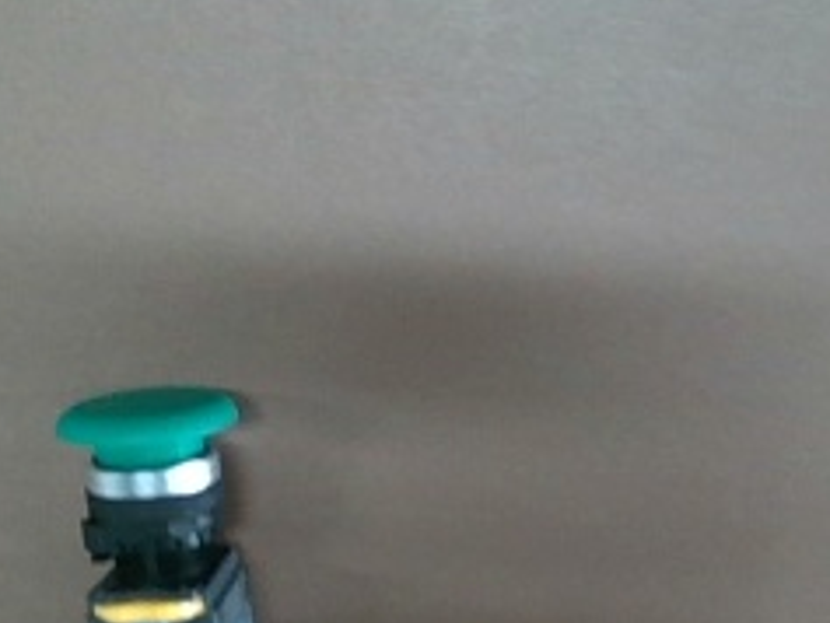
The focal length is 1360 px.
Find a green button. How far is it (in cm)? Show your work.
Position in the image: (134, 428)
Edge pixels: (57, 430), (218, 430)
Size in pixels = 218 − 57 = 161 px
True size ≈ 3.3 cm
Distance from the camera = focal length × true size / size in pixels = 1360 × 3.3 / 161 = 27.9 cm
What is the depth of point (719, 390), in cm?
30.8
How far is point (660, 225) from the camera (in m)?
0.299
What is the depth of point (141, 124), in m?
0.296
